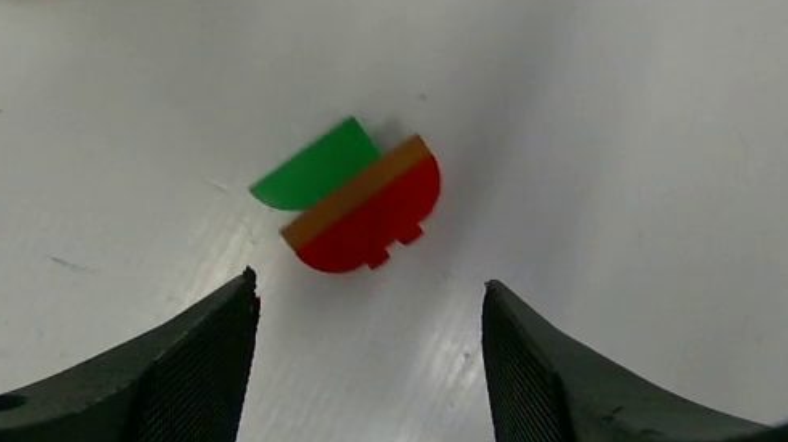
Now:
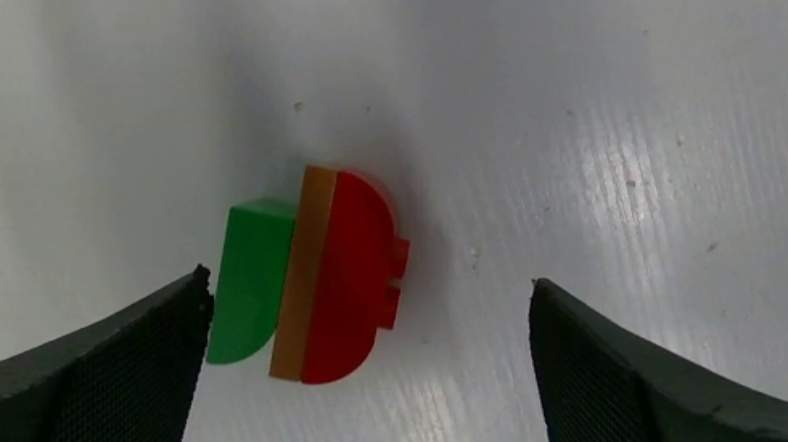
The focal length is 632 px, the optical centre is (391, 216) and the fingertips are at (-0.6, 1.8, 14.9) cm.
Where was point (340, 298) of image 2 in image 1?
[362, 226]
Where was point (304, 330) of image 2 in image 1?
[322, 227]
